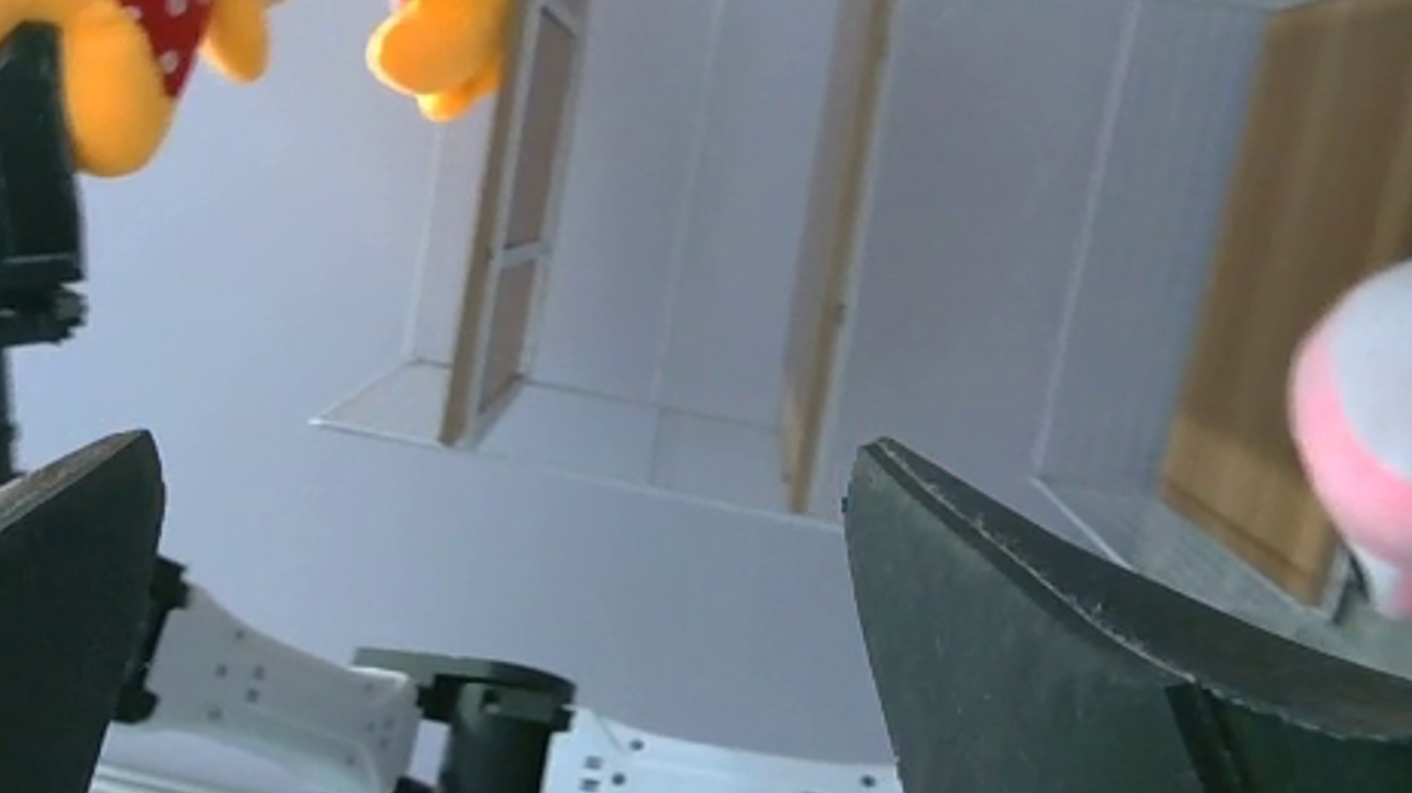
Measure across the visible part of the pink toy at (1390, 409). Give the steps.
Actual span ≈ 12.3 cm
Edges: (1390, 269), (1390, 614)
Span in pixels = 614 - 269 = 345 px
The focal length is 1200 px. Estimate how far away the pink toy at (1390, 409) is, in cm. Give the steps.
Depth = focal length · actual span / span in pixels = 1200 · 12.3 / 345 = 42.8 cm
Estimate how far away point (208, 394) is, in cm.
85.3
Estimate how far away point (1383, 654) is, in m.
0.50
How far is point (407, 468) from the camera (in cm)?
83.2
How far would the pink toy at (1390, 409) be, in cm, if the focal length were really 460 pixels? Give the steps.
Depth = focal length · actual span / span in pixels = 460 · 12.3 / 345 = 16.4 cm
